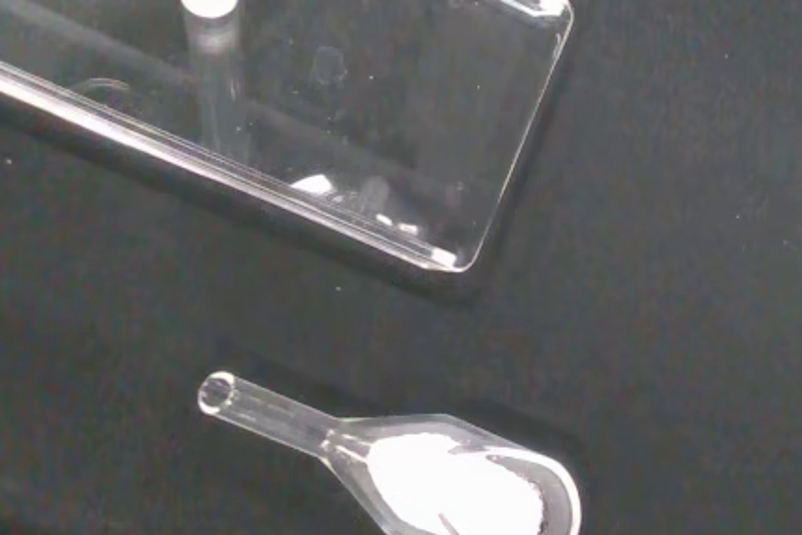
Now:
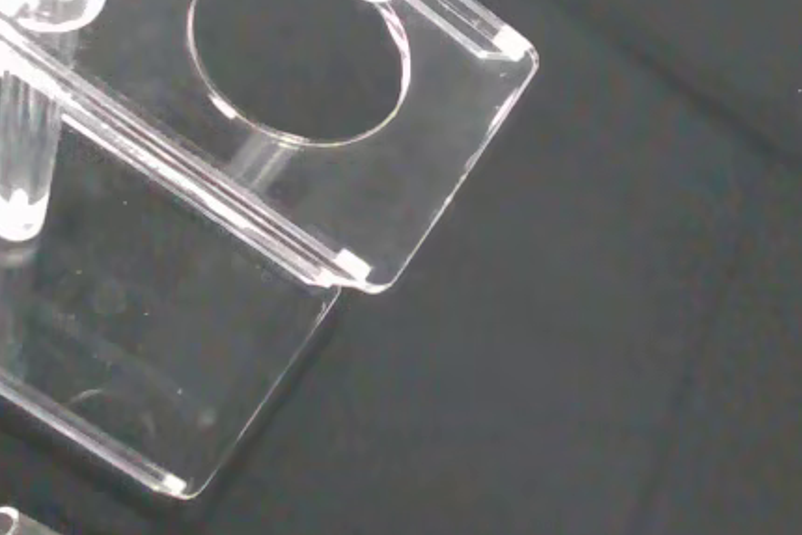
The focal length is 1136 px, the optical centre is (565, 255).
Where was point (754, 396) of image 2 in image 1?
out of view
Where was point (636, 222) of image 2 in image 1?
out of view
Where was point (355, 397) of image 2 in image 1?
[584, 207]
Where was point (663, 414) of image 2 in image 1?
out of view
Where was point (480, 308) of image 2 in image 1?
[716, 83]
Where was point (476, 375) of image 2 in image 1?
[723, 164]
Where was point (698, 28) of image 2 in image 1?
out of view
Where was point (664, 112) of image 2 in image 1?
out of view
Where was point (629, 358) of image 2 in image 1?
out of view
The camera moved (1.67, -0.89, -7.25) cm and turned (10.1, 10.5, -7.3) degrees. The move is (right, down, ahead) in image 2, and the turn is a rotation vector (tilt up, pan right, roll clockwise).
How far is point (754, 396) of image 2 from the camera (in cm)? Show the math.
Same point in image 1: out of view, so can't triangulate
Depth ≈ 49.6 cm
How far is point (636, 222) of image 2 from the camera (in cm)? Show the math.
Same point in image 1: out of view, so can't triangulate
Depth ≈ 49.9 cm
